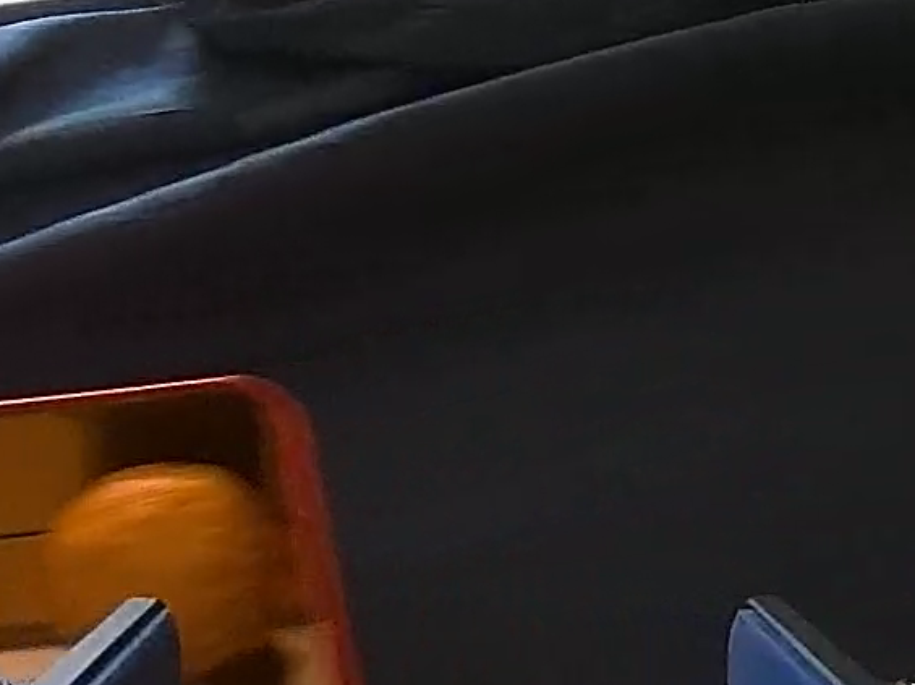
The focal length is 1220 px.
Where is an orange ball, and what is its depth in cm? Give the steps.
Position in the image: (187, 535)
Edges: (56, 520), (272, 600)
Apparent size = sqrt((272 - 56)^2 + (600 - 520)^2) = 230 px
Real size: about 5.2 cm
Distance = focal length * real size / apparent size = 1220 * 5.2 / 230 = 27.6 cm
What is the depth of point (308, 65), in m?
0.474
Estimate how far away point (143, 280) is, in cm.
36.0
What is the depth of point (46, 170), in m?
0.425
